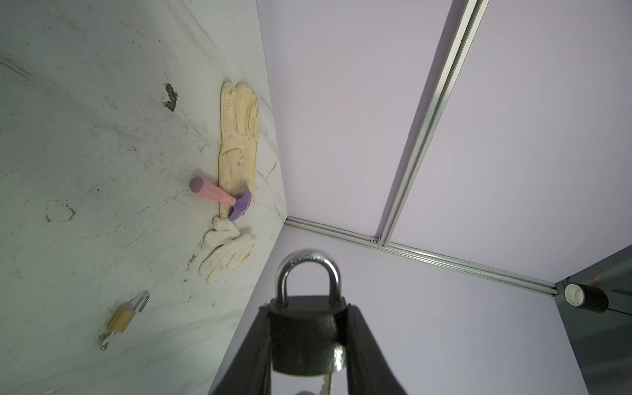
Which way does the lock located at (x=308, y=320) have to go in the picture to reach the steel shackle? Up or down?

Up

Would a finger opening of 5cm be too small for the lock?

Nope

